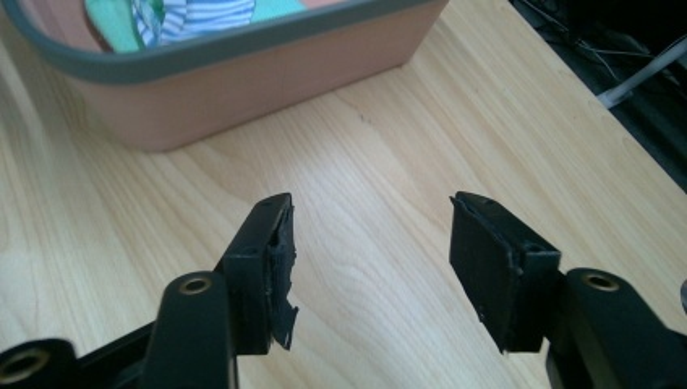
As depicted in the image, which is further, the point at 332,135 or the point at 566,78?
the point at 566,78

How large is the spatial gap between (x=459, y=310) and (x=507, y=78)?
230 millimetres

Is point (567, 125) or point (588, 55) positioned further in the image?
point (588, 55)

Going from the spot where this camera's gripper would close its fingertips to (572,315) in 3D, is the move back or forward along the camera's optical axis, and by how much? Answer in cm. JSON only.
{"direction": "back", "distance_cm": 4.9}

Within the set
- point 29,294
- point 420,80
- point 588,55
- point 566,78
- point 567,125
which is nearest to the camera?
point 29,294

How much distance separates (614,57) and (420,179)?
1.77 m

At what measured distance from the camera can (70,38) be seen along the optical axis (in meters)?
0.24

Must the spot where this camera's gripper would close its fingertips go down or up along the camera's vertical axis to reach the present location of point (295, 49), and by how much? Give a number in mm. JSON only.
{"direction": "up", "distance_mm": 88}

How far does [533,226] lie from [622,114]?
1.56 metres

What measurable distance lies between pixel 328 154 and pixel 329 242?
65mm

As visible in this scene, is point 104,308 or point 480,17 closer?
point 104,308

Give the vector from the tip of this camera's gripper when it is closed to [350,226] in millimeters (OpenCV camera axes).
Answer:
(-4, 15, 123)

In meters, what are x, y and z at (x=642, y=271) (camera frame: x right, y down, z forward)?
(0.239, 0.062, 0.279)

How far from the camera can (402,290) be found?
225 mm

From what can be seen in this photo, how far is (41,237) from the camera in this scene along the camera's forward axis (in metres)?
0.19

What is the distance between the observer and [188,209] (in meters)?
0.21

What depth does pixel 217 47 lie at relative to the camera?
16.2 cm

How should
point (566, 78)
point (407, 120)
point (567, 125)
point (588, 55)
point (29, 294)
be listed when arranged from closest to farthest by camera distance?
point (29, 294) < point (407, 120) < point (567, 125) < point (566, 78) < point (588, 55)

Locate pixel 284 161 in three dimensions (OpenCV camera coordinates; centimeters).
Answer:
(-4.0, -2.3, 24.2)

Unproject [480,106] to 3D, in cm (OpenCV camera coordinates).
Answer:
(12.2, -7.8, 31.1)

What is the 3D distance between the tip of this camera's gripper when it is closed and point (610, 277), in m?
0.06

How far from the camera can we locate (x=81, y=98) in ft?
0.74

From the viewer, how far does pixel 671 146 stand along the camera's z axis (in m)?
1.41

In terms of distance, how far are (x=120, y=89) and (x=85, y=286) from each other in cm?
10.6

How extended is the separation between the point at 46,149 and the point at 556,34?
187.6 cm

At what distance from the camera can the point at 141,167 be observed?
0.22m

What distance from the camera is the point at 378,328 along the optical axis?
0.696 ft
